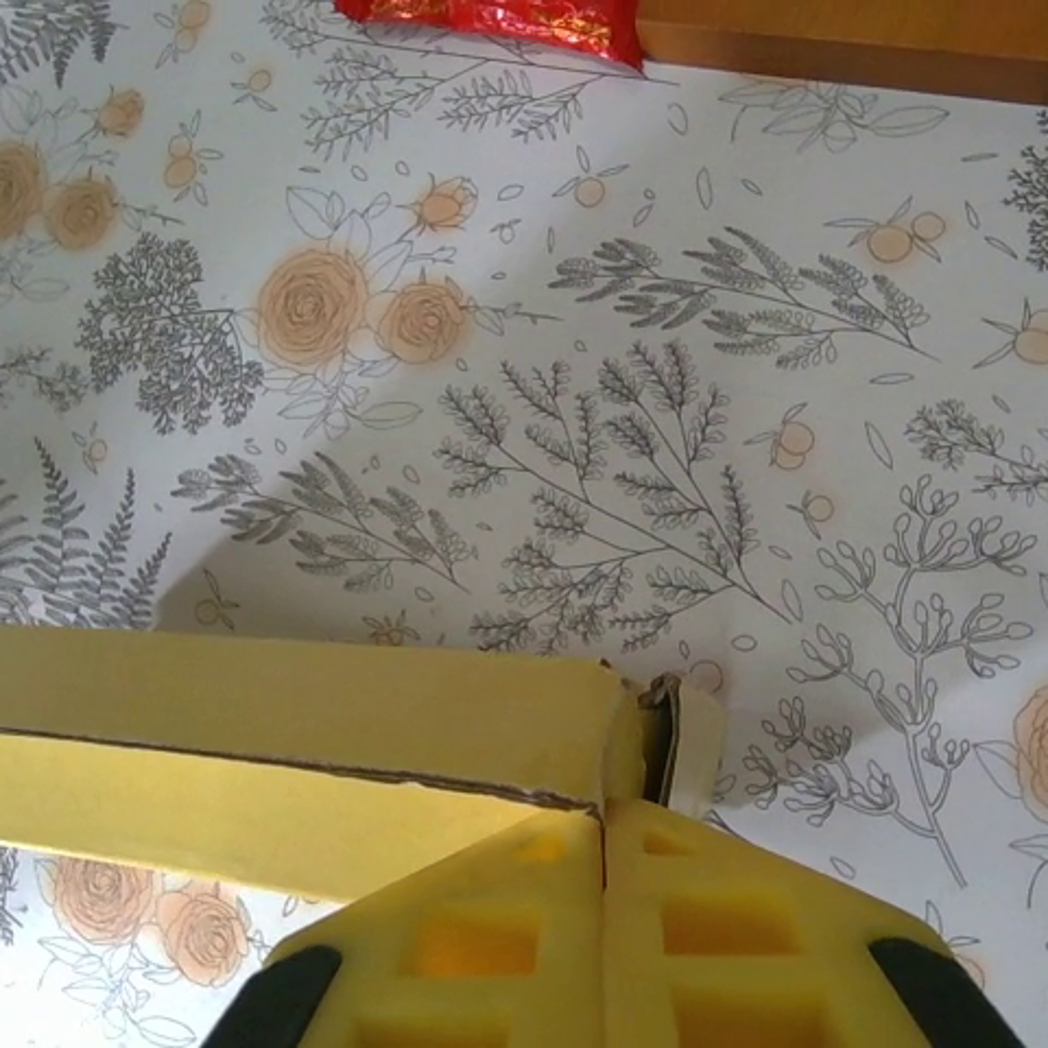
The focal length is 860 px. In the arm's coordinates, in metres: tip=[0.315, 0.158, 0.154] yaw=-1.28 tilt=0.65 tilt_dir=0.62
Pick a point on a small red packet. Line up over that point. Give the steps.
Small red packet: at (608, 38)
Going straight down, the gripper lands at: (725, 744)
Offset right in the image ~ -0.024 m
Offset up in the image ~ 0.206 m
Image right, in the arm's axes = (cos(yaw), sin(yaw)) = (cos(-1.28), sin(-1.28)) = (0.287, -0.958)
Image up, in the arm's axes = (-sin(yaw), cos(yaw)) = (0.958, 0.287)
Move = offset right * image right + offset up * image up = -0.024 * (0.287, -0.958) + 0.206 * (0.958, 0.287) = (0.190, 0.082) m
Target = tip + move = (0.315, 0.158) + (0.190, 0.082) = (0.505, 0.240) m
Length of the move = sqrt(0.190**2 + 0.082**2) = 0.207 m
Lined up before the move (within 0.02 m)? 0.207 >= 0.02, so no
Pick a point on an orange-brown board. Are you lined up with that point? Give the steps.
Orange-brown board: at (981, 49)
Going straight down, the gripper lands at: (725, 744)
Offset right in the image ~ 0.076 m
Offset up in the image ~ 0.177 m
Image right, in the arm's axes = (cos(yaw), sin(yaw)) = (cos(-1.28), sin(-1.28)) = (0.287, -0.958)
Image up, in the arm's axes = (-sin(yaw), cos(yaw)) = (0.958, 0.287)
Move = offset right * image right + offset up * image up = 0.076 * (0.287, -0.958) + 0.177 * (0.958, 0.287) = (0.191, -0.022) m
Target = tip + move = (0.315, 0.158) + (0.191, -0.022) = (0.506, 0.136) m
Length of the move = sqrt(0.191**2 + (-0.022)**2) = 0.192 m
Lined up (within 0.02 m)? 0.192 >= 0.02, so no
